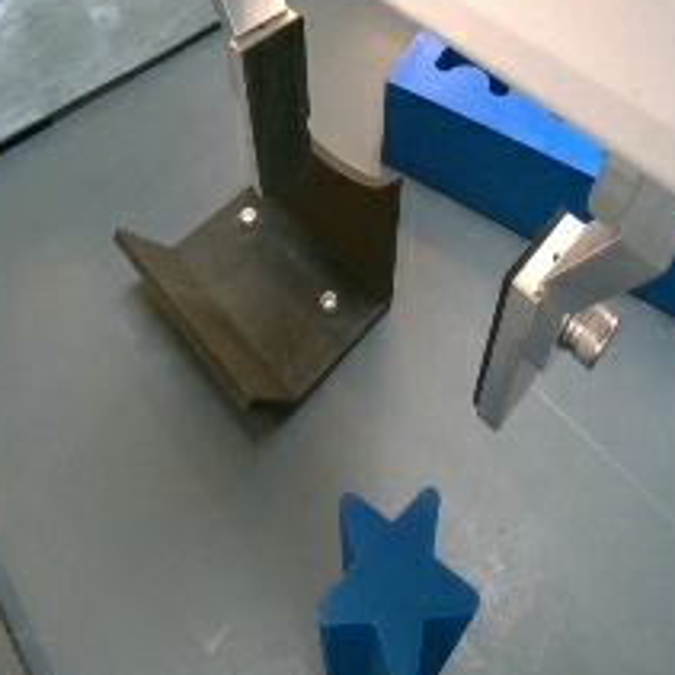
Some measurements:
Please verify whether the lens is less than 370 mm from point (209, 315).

Yep

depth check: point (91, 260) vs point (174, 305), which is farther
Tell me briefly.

Point (91, 260) is deeper.

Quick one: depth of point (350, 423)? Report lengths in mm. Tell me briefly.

It's 268 mm away.

